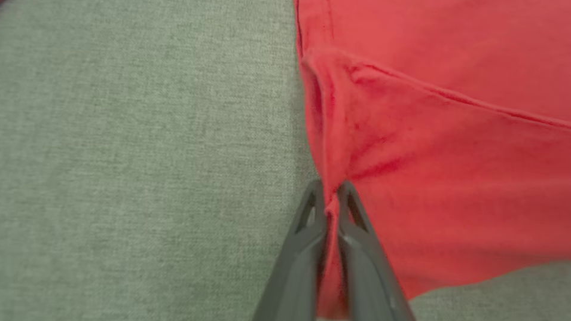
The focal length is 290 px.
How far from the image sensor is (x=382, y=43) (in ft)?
0.508

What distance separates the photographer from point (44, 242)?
10.7 cm

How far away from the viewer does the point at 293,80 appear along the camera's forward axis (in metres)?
0.139

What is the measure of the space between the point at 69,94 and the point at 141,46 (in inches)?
1.43

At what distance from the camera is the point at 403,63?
0.150m

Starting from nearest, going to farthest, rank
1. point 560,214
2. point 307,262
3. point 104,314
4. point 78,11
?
point 307,262
point 104,314
point 560,214
point 78,11

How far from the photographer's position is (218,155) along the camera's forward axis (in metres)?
0.121

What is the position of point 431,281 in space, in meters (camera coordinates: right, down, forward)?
(0.062, 0.051, 0.112)

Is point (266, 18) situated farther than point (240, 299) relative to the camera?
Yes

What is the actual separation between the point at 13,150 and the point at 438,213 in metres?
0.173

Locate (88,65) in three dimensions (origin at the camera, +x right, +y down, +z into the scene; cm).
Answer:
(-8.5, -4.1, 13.5)

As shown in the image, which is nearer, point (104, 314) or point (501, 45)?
point (104, 314)

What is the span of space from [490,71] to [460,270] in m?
0.116

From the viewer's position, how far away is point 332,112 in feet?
0.401

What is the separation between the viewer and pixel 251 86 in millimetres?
136

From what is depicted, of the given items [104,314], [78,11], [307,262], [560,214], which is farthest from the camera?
[78,11]

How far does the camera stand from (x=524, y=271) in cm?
11.9

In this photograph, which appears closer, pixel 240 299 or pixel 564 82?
pixel 240 299

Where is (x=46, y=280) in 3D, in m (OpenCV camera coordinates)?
(-0.082, 0.041, 0.102)

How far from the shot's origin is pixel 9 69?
0.133 meters

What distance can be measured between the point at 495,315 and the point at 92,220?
0.160m
